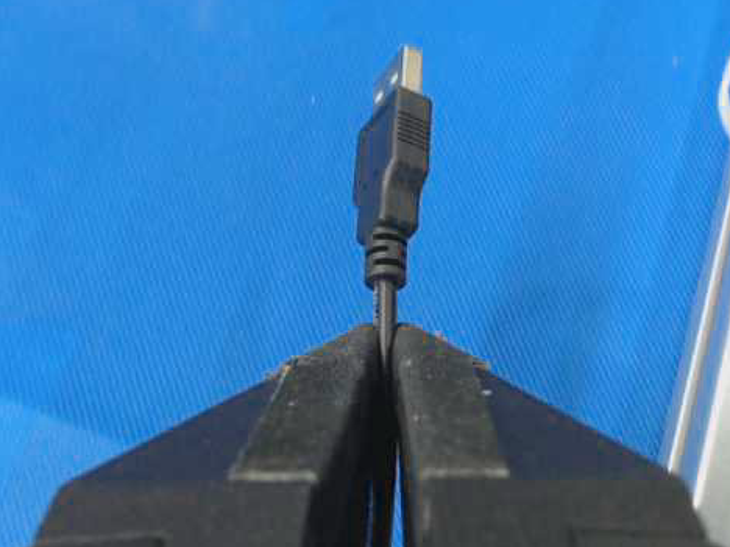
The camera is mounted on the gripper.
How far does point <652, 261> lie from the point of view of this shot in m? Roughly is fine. 0.23 meters
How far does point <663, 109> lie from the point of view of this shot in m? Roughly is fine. 0.25 meters
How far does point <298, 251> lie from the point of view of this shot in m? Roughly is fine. 0.23 meters
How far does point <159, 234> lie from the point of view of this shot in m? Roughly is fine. 0.23 meters
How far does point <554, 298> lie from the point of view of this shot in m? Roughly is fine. 0.23 meters
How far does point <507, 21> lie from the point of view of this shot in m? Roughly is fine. 0.26 meters
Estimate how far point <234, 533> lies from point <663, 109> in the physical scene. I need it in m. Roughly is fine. 0.20 meters
